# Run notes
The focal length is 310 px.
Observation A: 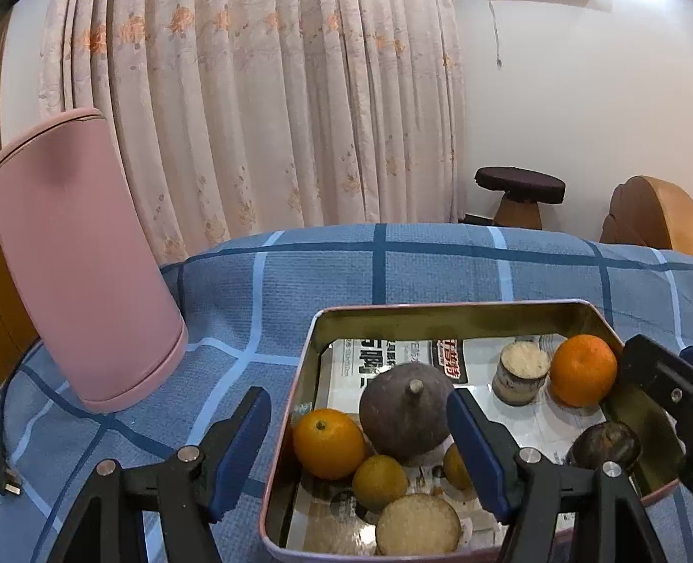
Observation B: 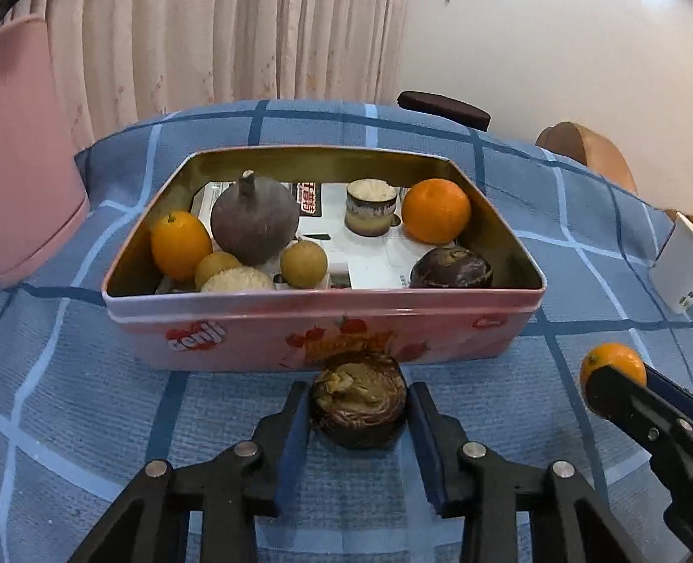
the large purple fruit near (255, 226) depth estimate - 15.3 cm
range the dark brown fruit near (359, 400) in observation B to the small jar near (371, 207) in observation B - 12.5 cm
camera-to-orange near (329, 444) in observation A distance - 12.2 cm
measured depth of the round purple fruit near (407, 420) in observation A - 12.5 cm
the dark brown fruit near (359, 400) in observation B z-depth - 10.3 cm
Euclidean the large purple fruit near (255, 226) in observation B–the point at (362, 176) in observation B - 11.3 cm
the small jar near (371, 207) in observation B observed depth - 19.1 cm
